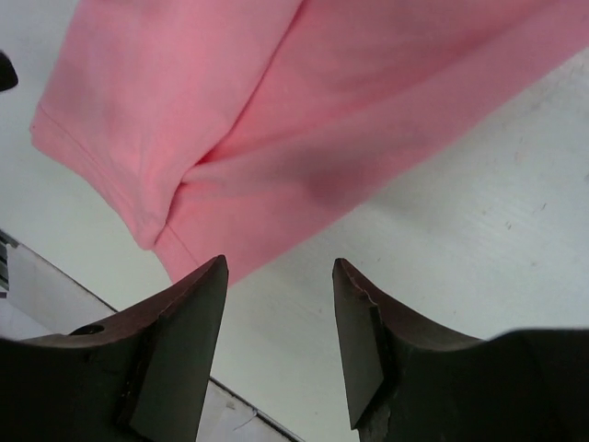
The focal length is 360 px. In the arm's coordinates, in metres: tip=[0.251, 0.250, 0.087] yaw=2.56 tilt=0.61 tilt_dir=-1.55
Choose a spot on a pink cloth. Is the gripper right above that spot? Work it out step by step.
Pink cloth: pixel (232, 124)
Where the gripper would land: (329, 211)
Error right in the picture ~ -0.059 m
Error up in the picture ~ 0.046 m
Picture right, in the arm's axes = (cos(yaw), sin(yaw)) = (cos(2.56), sin(2.56)) = (-0.836, 0.549)
Picture up, in the arm's axes = (-sin(yaw), cos(yaw)) = (-0.549, -0.836)
Move = error right * picture right + error up * picture up = -0.059 * (-0.836, 0.549) + 0.046 * (-0.549, -0.836) = (0.024, -0.071) m
Goal = tip + move = (0.251, 0.250) + (0.024, -0.071) = (0.275, 0.179) m
Length of the move = sqrt(0.024**2 + (-0.071)**2) = 0.075 m
Lined up (within 0.02 m)? 0.075 >= 0.02, so no
